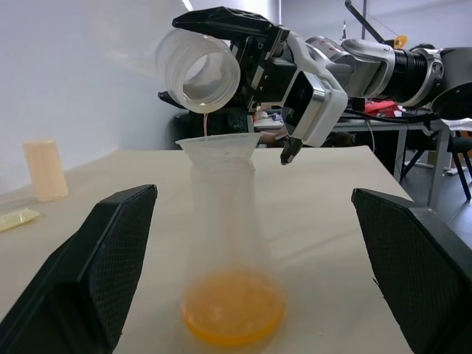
The cream cylinder at (41, 154), length end to end?
Answer: 10.9 centimetres.
How far is the cream cylinder at (41, 154) from me, looking through this camera?
Answer: 49.7 centimetres.
